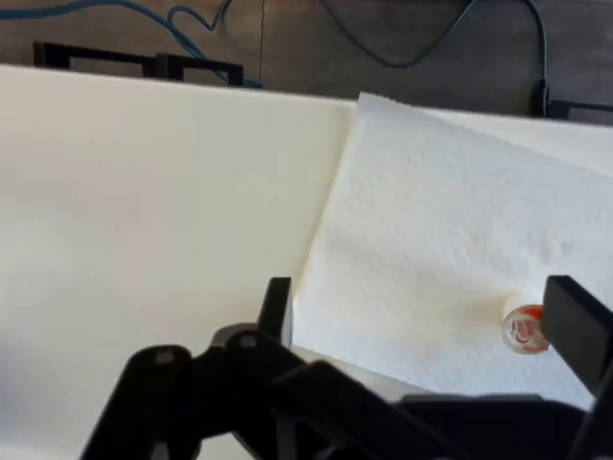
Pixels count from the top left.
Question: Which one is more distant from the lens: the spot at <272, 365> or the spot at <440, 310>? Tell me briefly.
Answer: The more distant is the spot at <440, 310>.

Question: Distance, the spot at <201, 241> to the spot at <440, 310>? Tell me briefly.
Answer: roughly 0.169 m

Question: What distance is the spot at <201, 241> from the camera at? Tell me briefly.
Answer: Close to 0.327 m.

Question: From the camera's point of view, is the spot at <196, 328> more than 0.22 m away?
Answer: Yes

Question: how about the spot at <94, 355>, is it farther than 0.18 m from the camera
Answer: Yes

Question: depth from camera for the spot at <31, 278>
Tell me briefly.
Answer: Estimated at 0.360 m.

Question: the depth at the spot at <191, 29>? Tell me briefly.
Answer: 1.178 m, roughly.

